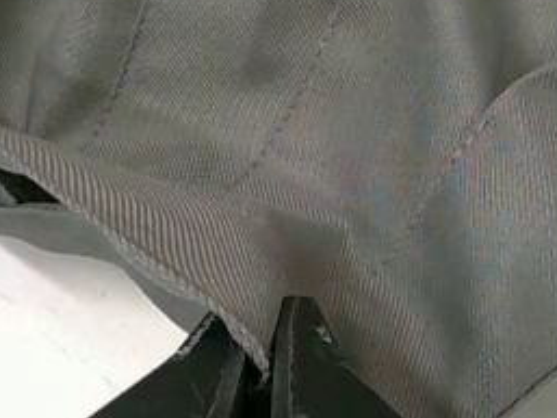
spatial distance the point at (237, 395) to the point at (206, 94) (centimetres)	16
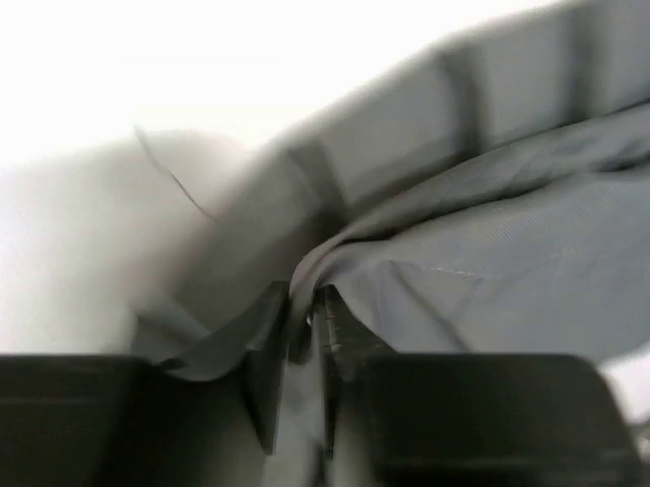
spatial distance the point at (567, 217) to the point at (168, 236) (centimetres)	20
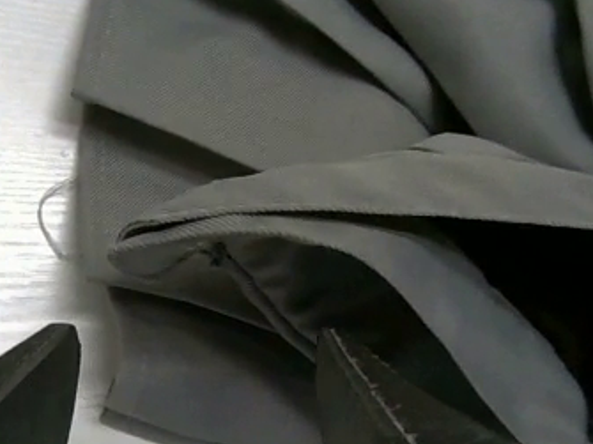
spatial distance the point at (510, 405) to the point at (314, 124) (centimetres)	11
